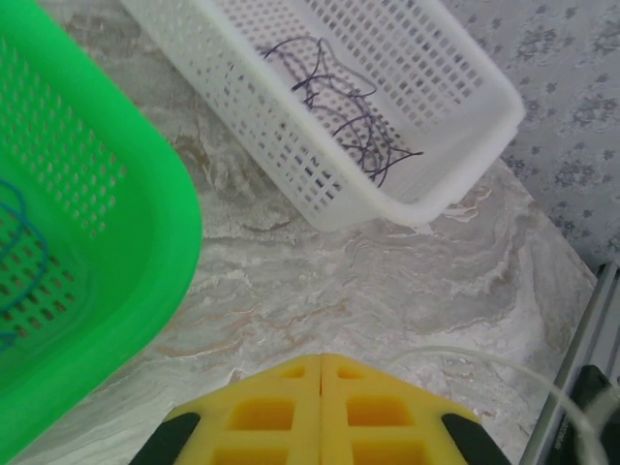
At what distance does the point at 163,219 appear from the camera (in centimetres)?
15.9

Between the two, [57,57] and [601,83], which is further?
[601,83]

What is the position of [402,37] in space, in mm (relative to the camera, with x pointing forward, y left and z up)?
(391, -91, 203)

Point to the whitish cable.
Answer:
[507, 361]

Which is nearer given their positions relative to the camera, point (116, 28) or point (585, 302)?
point (116, 28)

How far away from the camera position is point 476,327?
0.35 metres

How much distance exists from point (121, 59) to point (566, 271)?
52.8cm

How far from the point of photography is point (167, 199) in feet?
0.53

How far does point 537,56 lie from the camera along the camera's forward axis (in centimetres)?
50.0

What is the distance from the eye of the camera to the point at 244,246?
0.28 metres

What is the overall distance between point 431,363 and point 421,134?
0.24m

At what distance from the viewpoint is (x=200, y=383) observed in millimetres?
224

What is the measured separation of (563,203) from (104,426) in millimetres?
612

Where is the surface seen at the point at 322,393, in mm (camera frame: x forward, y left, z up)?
(70, -1, -30)

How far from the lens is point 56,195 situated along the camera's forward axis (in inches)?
8.33

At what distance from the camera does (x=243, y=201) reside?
0.29m

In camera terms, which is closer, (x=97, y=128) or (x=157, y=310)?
(x=157, y=310)

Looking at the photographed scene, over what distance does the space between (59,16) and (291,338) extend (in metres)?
0.30
